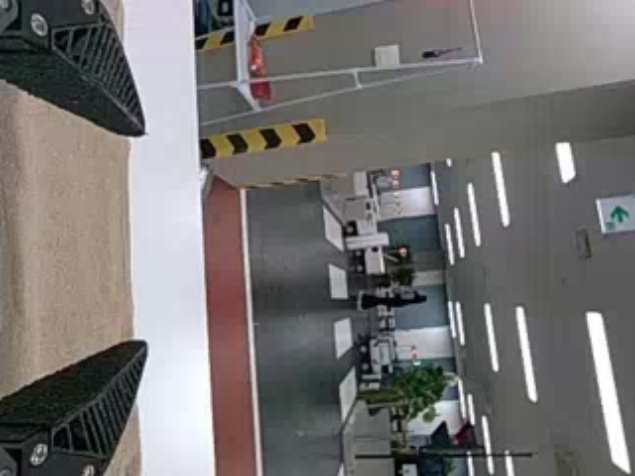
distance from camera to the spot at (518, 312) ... 6.00 meters
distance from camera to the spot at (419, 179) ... 9.93 meters
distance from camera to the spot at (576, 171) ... 3.74 meters
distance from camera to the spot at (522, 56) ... 2.09 meters
